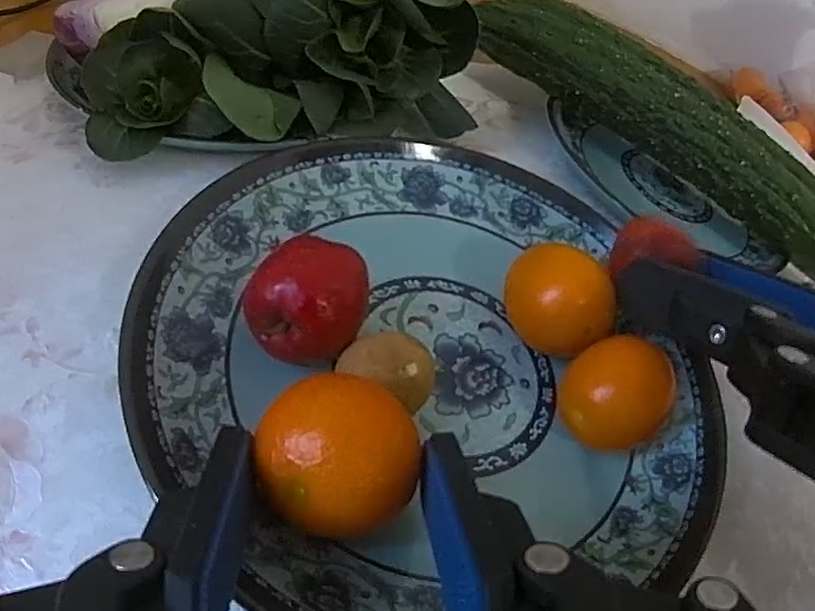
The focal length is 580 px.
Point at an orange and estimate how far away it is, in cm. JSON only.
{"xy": [338, 445], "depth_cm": 10.7}
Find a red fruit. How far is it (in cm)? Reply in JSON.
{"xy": [307, 295], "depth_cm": 13.6}
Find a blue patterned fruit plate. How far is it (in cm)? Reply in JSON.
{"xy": [438, 222], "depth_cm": 20.0}
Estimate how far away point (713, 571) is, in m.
0.133
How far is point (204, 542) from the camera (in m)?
0.081
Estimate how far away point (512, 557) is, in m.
0.079
